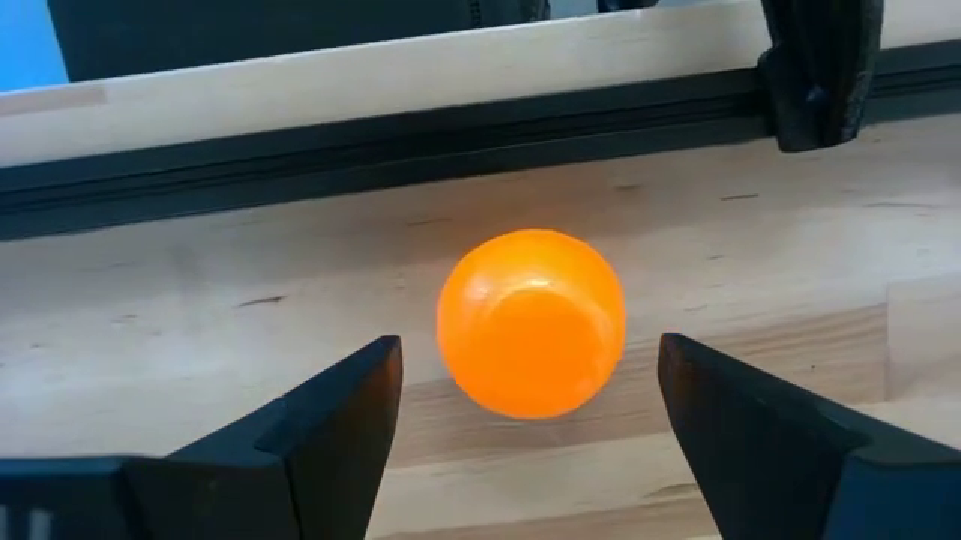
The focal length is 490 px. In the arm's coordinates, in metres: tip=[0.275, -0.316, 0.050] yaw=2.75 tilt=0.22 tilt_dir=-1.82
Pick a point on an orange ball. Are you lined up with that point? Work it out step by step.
Orange ball: pixel (532, 321)
Where the gripper would land: (532, 345)
Error right in the image ≈ 0.000 m
Error up in the image ≈ 0.006 m
Image right, in the arm's axes = (cos(yaw), sin(yaw)) = (cos(2.75), sin(2.75)) = (-0.924, 0.382)
Image up, in the arm's axes = (-sin(yaw), cos(yaw)) = (-0.382, -0.924)
Move = error right × image right + error up × image up = 0.000 × (-0.924, 0.382) + 0.006 × (-0.382, -0.924) = (-0.002, -0.006) m
Goal = tip + move = (0.275, -0.316) + (-0.002, -0.006) = (0.273, -0.322) m
Length of the move = √((-0.002)² + (-0.006)²) = 0.006 m
Lined up (within 0.02 m)? 0.006 < 0.02, so yes
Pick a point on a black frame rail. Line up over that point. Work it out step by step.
Black frame rail: pixel (449, 143)
Where the gripper would land: (532, 345)
Error right in the image ≈ -0.024 m
Error up in the image ≈ 0.052 m
Image right, in the arm's axes = (cos(yaw), sin(yaw)) = (cos(2.75), sin(2.75)) = (-0.924, 0.382)
Image up, in the arm's axes = (-sin(yaw), cos(yaw)) = (-0.382, -0.924)
Move = error right × image right + error up × image up = -0.024 × (-0.924, 0.382) + 0.052 × (-0.382, -0.924) = (0.002, -0.057) m
Goal = tip + move = (0.275, -0.316) + (0.002, -0.057) = (0.277, -0.373) m
Length of the move = √(0.002² + (-0.057)²) = 0.057 m
Lined up already (within 0.02 m)? 0.057 ≥ 0.02, so no
